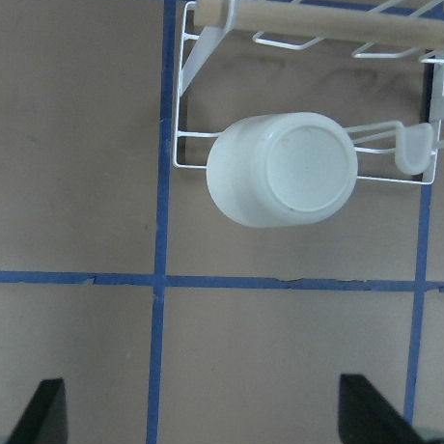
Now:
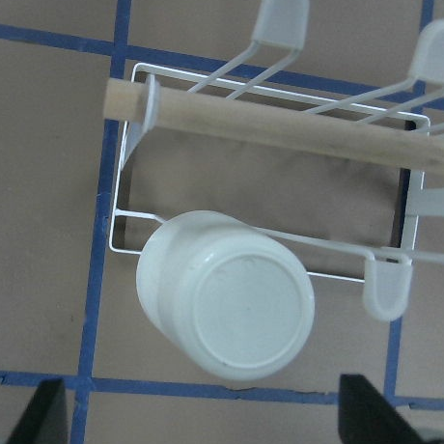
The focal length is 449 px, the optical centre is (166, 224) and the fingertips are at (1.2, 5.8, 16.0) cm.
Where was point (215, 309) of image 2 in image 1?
[282, 169]
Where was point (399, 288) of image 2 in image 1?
[424, 146]
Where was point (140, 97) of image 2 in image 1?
[223, 5]
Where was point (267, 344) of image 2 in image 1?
[323, 195]
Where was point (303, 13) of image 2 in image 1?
out of view
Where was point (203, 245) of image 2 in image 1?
[268, 124]
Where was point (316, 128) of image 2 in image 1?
[354, 19]
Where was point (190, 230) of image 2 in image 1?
[254, 122]
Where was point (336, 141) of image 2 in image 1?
[370, 29]
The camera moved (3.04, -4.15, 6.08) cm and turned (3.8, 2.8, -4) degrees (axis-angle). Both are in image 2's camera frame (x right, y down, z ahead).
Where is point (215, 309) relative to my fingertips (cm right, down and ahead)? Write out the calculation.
Match in image 1: (282, 169)
Lens distortion: small
With the camera's turn undone = (282, 169) rotated by (-3.8, -2.8, 4) degrees = (261, 207)
Parallax in y = 207 - 309 = -102 px
Pixels from centre = 207 - 224 = -17 px
Depth = (focal length · move down - pixels from centre · move ahead) / parallax = (449 · (-4.15) - (-17) · 6.08) / (-102) = (-1863.35 - (-103.36)) / (-102) = -1759.99 / (-102) = 17.3 cm
Right of the camera = (x - centre x) · depth / focal length = (215 - 166) · 17.3 / 449 = 1.9 cm
Down from the camera = (y - centre y) · depth / focal length = (309 - 224) · 17.3 / 449 = 3.3 cm
Offset = (right, down, depth) - fingertips = (1.9, 3.3, 17.3) - (1.2, 5.8, 16.0) = (0.7, -2.5, 1.3) cm
Between the fingers? no
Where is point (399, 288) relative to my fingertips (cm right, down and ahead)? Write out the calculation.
Match in image 1: (424, 146)
Lens distortion: small
With the camera's turn undone = (424, 146) rotated by (-3.8, -2.8, 4) degrees = (397, 195)
Parallax in y = 195 - 288 = -93 px
Pixels from centre = 195 - 224 = -29 px
Depth = (focal length · move down - pixels from centre · move ahead) / parallax = (449 · (-4.15) - (-29) · 6.08) / (-93) = (-1863.35 - (-176.32)) / (-93) = -1687.03 / (-93) = 18.1 cm
Right of the camera = (x - centre x) · depth / focal length = (399 - 166) · 18.1 / 449 = 9.4 cm
Down from the camera = (y - centre y) · depth / focal length = (288 - 224) · 18.1 / 449 = 2.6 cm
Offset = (right, down, depth) - fingertips = (9.4, 2.6, 18.1) - (1.2, 5.8, 16.0) = (8.2, -3.2, 2.1) cm
Between the fingers? no
